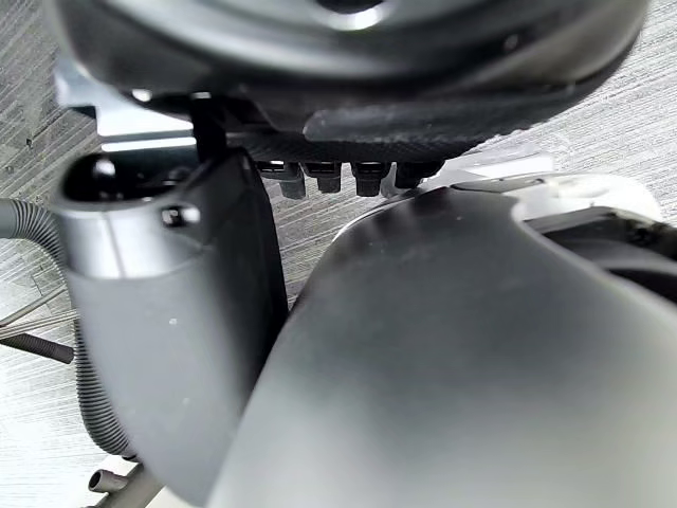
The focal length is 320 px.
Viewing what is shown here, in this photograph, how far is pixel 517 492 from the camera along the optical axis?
0.040 metres

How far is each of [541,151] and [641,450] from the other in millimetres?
646

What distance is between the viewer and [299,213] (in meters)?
0.715

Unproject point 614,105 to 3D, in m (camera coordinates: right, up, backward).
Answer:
(0.442, 0.252, -0.519)

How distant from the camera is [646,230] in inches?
3.82

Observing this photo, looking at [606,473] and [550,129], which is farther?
[550,129]

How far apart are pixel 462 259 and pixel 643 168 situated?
676mm

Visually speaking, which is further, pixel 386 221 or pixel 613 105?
pixel 613 105

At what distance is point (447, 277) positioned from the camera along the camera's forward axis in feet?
0.231

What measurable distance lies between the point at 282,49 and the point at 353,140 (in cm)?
2.6

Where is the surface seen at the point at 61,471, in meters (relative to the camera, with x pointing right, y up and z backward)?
(-0.964, -0.725, -1.064)

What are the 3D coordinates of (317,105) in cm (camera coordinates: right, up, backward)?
(-0.4, 2.4, -5.0)

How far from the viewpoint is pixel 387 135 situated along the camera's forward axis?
0.061 m

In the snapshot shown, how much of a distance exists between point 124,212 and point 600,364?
7.5cm

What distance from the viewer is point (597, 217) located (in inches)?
4.20

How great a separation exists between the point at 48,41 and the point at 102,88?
114.4cm

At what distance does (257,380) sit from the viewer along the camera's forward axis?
6.4cm

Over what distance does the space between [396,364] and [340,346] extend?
1.2 centimetres

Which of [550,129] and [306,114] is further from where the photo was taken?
[550,129]

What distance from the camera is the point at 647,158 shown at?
20.70 inches

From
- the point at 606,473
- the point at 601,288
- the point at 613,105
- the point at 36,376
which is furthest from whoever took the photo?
the point at 36,376

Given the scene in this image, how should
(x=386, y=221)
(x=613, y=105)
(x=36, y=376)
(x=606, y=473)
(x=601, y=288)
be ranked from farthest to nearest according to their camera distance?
(x=36, y=376) > (x=613, y=105) > (x=386, y=221) > (x=601, y=288) > (x=606, y=473)

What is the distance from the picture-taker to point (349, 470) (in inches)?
1.81
